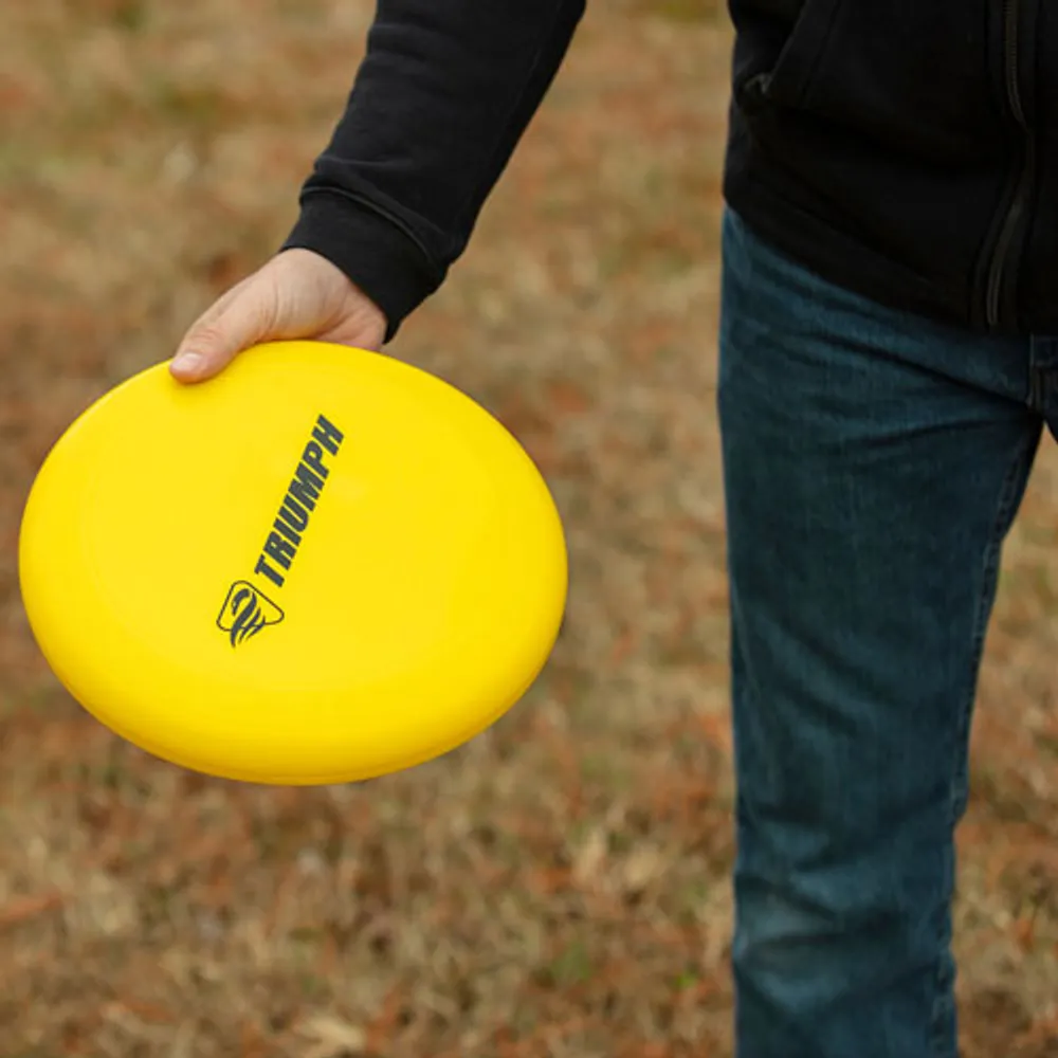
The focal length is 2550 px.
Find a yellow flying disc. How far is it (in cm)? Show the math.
Pixel: (294, 566)
Opposite edges: (19, 553), (565, 579)
Size in pixels = √((565 - 19)² + (579 - 553)²) = 547 px
Real size ≈ 27.0 cm
Depth = focal length · real size / size in pixels = 2550 · 27.0 / 547 = 125.9 cm
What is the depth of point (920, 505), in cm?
132.0
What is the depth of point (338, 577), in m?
1.251
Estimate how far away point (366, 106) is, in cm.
129.0
